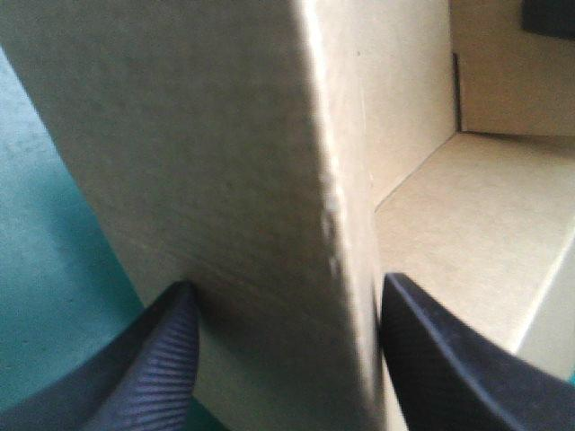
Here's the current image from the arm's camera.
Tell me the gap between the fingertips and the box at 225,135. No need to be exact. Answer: 6 cm.
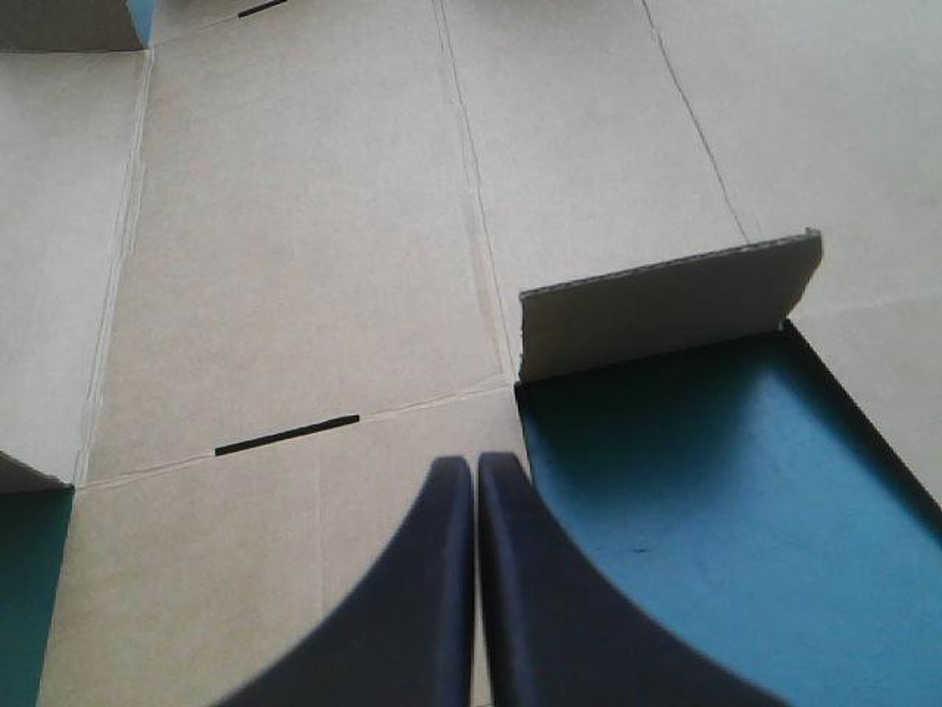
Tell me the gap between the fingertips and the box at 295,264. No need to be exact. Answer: 23 cm.
